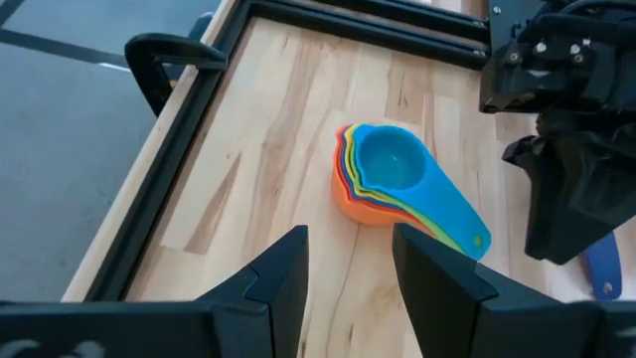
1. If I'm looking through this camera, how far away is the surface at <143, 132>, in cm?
The estimated depth of the surface at <143, 132> from the camera is 118.6 cm.
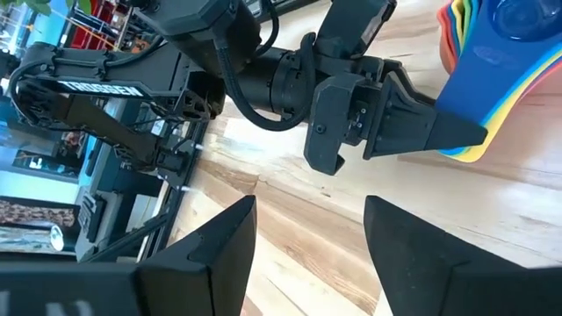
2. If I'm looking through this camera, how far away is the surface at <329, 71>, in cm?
The estimated depth of the surface at <329, 71> from the camera is 20.7 cm.
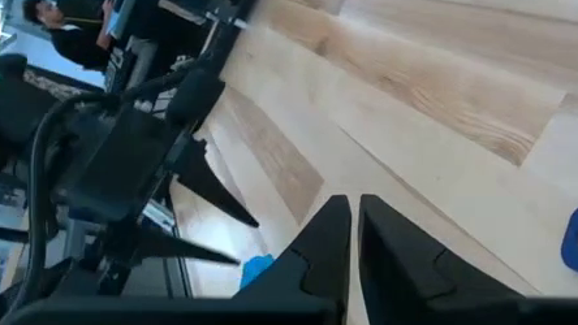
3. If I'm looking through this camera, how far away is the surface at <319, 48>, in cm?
The estimated depth of the surface at <319, 48> from the camera is 43.2 cm.
